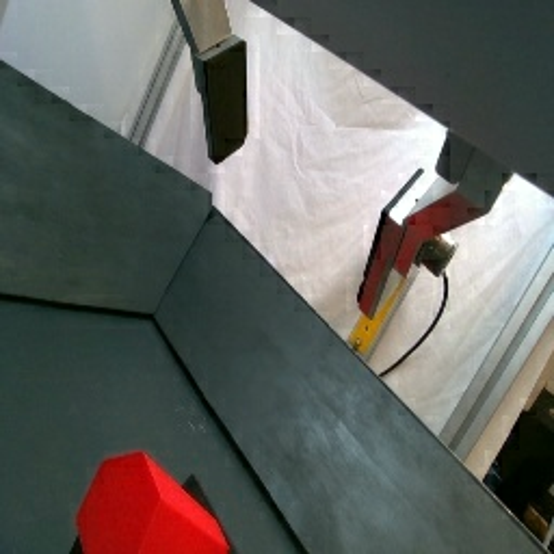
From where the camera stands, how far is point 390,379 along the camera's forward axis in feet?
1.870

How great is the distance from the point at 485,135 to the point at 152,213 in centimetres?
54.7

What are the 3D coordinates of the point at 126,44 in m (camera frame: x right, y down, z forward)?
(-0.385, -0.472, 0.898)

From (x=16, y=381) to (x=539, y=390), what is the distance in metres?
4.394

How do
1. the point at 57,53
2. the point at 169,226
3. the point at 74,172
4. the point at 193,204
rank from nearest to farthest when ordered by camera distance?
the point at 74,172 < the point at 169,226 < the point at 193,204 < the point at 57,53

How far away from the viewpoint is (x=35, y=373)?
1.093 ft

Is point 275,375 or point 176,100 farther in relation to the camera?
point 176,100

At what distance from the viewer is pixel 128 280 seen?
1.671 feet

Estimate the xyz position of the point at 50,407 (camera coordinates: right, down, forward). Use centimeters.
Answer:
(-20.6, 9.1, 31.5)

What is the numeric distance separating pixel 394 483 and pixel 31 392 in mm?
402

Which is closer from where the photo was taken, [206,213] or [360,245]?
[360,245]

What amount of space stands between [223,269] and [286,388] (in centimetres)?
20.3

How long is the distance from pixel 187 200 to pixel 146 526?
0.525 m

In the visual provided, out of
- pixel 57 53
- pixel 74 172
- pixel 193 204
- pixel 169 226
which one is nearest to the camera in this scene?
pixel 74 172

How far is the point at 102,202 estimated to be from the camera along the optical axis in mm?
483

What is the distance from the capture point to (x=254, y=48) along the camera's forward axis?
2.716 ft

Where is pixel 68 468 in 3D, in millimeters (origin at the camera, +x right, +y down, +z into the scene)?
(-171, 120, 284)

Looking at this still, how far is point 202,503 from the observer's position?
11.57 inches

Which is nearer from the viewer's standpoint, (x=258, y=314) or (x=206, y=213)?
(x=258, y=314)

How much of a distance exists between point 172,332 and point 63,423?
0.222 meters

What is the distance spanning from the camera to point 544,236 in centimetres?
48.9

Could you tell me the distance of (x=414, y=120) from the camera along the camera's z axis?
624 millimetres

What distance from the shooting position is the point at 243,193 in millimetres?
766
